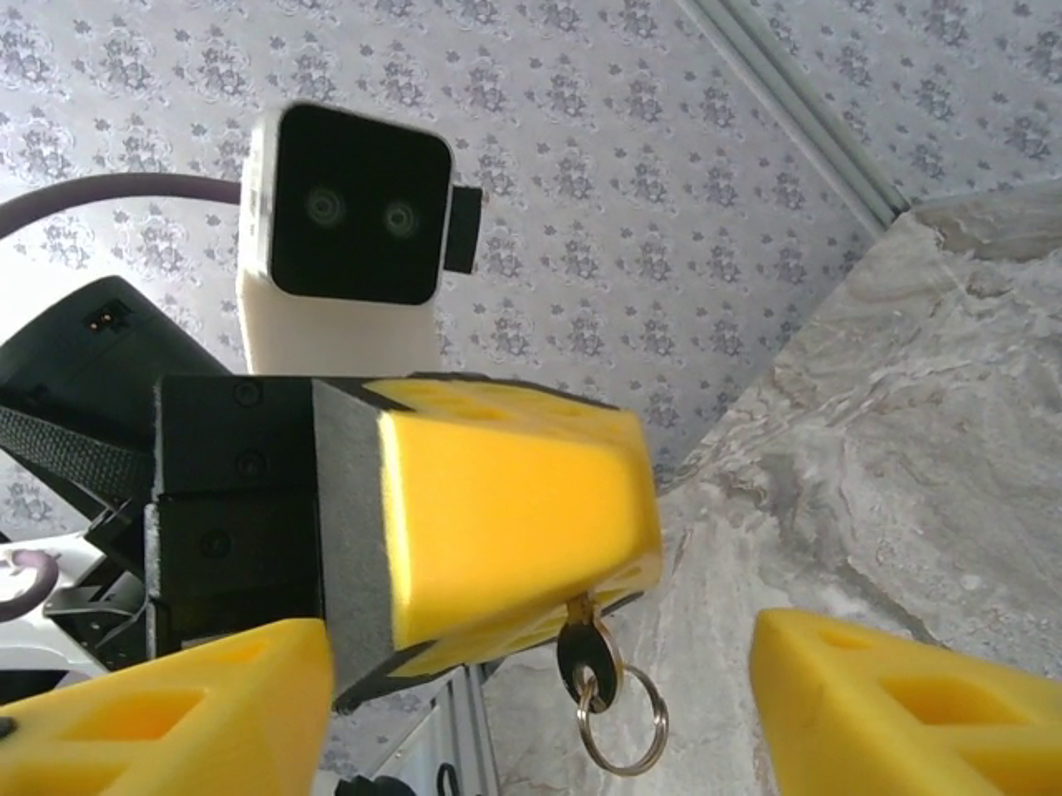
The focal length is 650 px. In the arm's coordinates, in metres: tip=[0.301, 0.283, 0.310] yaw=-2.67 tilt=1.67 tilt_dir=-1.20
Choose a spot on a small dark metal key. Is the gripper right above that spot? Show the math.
Small dark metal key: pixel (584, 659)
Going straight down, the gripper lands at: (540, 643)
Error right in the picture: about 0.001 m
Error up in the picture: about 0.003 m
Picture right, in the arm's axes = (cos(yaw), sin(yaw)) = (cos(-2.67), sin(-2.67)) = (-0.891, -0.454)
Picture up, in the arm's axes = (-sin(yaw), cos(yaw)) = (0.454, -0.891)
Move = error right * picture right + error up * picture up = 0.001 * (-0.891, -0.454) + 0.003 * (0.454, -0.891) = (0.000, -0.003) m
Target = tip + move = (0.301, 0.283) + (0.000, -0.003) = (0.301, 0.280) m
Length of the move = sqrt(0.000^2 + (-0.003)^2) = 0.003 m
Lined up (within 0.02 m)? 0.003 < 0.02, so yes
